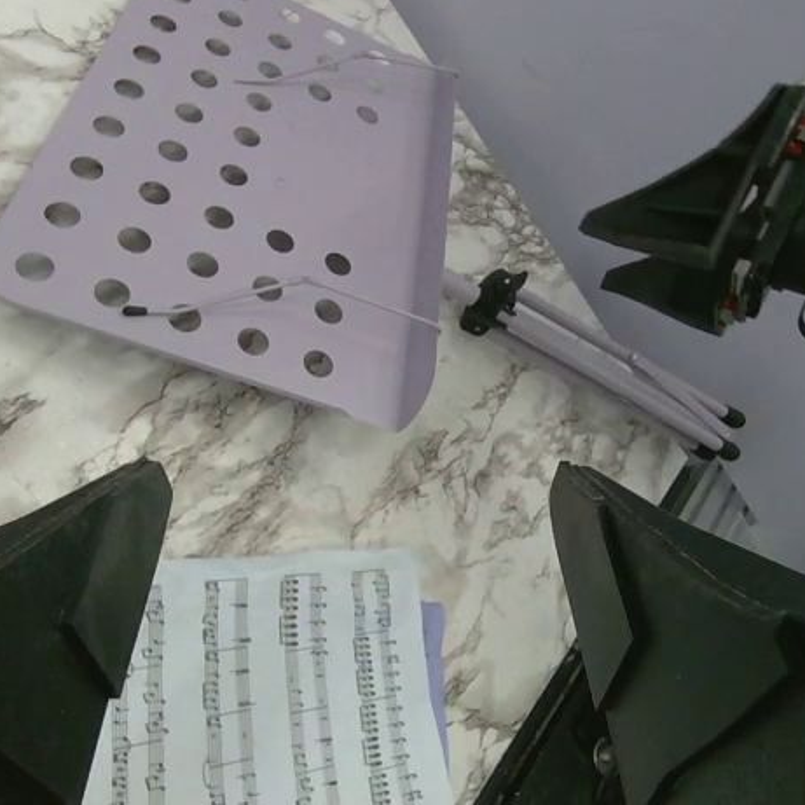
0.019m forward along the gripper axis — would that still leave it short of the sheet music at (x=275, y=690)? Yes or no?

Yes

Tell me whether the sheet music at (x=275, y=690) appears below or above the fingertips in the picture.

Below

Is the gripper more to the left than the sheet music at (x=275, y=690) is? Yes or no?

No

